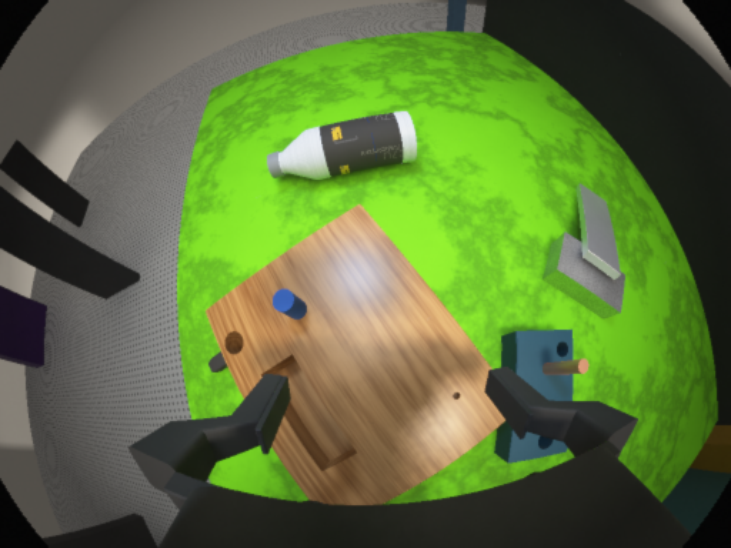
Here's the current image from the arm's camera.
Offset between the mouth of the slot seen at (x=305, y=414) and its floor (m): 0.021 meters
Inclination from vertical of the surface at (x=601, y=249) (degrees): 76 degrees
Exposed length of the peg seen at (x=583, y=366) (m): 0.049 meters
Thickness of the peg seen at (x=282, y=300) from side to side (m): 0.014 meters
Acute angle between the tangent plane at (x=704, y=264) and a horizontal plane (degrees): 90 degrees
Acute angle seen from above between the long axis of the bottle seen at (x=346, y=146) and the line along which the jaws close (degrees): 10 degrees
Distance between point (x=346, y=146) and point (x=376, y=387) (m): 0.218 meters
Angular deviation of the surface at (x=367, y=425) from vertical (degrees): 90 degrees
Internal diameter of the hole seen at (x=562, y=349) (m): 0.014 meters
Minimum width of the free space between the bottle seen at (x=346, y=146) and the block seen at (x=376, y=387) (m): 0.082 meters
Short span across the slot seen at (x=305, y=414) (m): 0.027 meters
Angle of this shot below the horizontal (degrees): 69 degrees
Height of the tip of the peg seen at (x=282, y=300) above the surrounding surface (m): 0.024 meters
